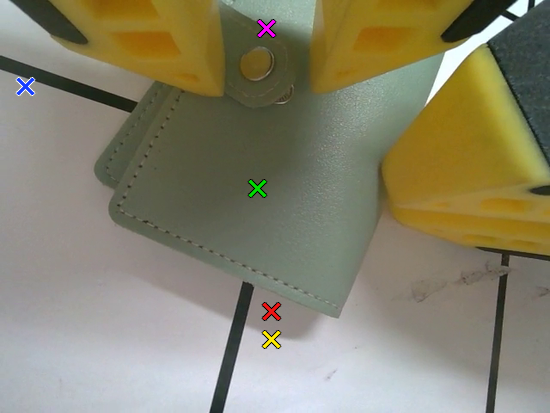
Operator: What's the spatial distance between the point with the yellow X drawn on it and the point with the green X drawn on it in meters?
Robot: 0.048
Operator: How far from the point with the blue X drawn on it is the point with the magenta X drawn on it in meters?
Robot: 0.070
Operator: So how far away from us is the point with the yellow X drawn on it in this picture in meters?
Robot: 0.105
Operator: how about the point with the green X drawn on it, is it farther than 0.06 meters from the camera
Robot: yes
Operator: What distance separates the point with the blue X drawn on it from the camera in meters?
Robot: 0.095
